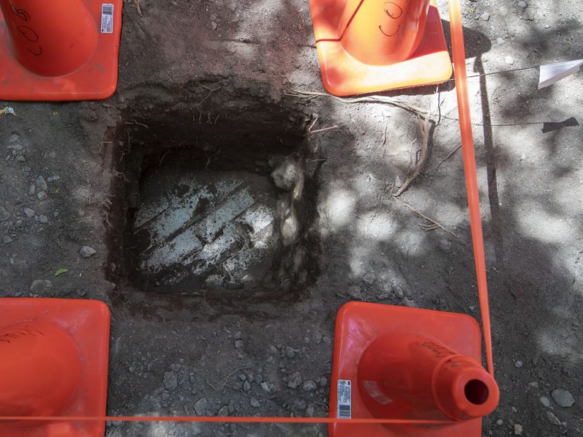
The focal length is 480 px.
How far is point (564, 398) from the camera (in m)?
2.246
